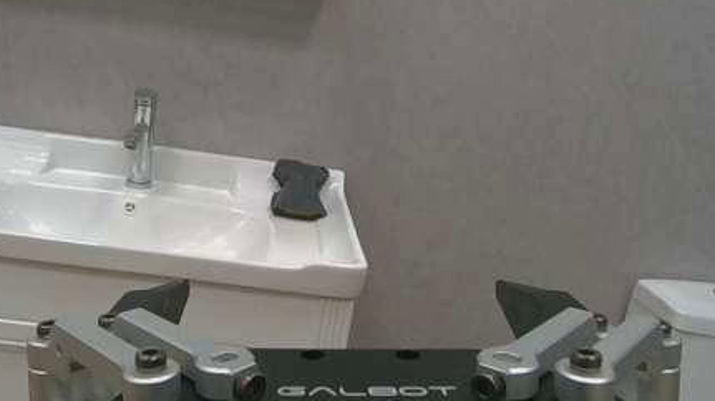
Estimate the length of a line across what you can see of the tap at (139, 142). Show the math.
Actual size ≈ 19.7 cm
Opposite edges: (138, 188), (142, 88)
Size in the image = √((142 - 138)² + (188 - 88)²) = 100 px
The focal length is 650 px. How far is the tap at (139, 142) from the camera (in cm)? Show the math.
Distance from the camera = focal length · actual size / size in the image = 650 · 19.7 / 100 = 128.1 cm
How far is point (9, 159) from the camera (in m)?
1.254
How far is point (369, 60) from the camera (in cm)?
131.3
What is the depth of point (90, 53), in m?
1.287
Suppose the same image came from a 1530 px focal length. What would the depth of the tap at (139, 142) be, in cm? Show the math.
Distance from the camera = focal length · actual size / size in the image = 1530 · 19.7 / 100 = 301.4 cm
